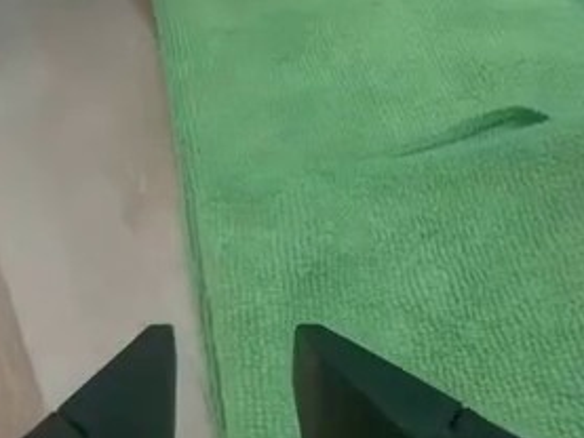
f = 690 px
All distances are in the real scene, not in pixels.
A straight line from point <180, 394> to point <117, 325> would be three centimetres long.
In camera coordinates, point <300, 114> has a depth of twenty-four centimetres.
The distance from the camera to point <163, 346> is nine centimetres.
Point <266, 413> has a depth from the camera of eighteen centimetres.
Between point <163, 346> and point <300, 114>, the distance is sixteen centimetres.
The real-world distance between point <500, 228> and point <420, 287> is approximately three centimetres.
